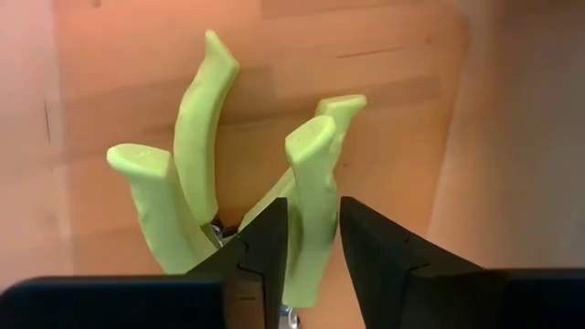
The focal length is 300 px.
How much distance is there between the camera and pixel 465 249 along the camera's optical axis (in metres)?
0.146

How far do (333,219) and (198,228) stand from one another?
51 millimetres

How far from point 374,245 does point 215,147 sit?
77mm

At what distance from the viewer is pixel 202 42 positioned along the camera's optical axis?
11.6cm

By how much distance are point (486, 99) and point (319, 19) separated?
0.080m

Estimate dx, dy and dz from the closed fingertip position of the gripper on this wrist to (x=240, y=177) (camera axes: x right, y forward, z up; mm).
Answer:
(-32, 20, 13)

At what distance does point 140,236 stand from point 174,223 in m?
0.045

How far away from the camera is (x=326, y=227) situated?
0.356 feet

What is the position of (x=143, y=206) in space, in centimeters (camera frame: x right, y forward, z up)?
(-4.8, 9.8, -1.4)

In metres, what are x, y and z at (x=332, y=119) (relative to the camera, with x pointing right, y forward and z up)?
(0.015, 0.107, 0.017)

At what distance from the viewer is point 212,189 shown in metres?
0.118

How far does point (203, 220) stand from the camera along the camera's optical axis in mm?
115

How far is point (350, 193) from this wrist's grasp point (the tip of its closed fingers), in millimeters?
31

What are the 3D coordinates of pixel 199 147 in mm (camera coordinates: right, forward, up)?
(-33, 111, 7)

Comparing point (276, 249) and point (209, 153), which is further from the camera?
point (209, 153)

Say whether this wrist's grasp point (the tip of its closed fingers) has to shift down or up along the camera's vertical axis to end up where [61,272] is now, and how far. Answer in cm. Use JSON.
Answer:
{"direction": "down", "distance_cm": 3.0}

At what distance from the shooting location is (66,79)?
11.6cm

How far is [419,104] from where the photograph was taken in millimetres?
127

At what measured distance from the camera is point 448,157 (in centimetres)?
13.4

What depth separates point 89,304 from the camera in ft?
0.114

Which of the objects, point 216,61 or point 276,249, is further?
point 216,61

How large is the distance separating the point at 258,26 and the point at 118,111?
0.214 feet

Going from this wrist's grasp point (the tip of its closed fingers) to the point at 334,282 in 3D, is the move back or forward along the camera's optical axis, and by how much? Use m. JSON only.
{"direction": "forward", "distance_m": 0.038}

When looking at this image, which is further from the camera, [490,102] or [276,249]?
[490,102]

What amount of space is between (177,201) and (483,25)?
138 millimetres
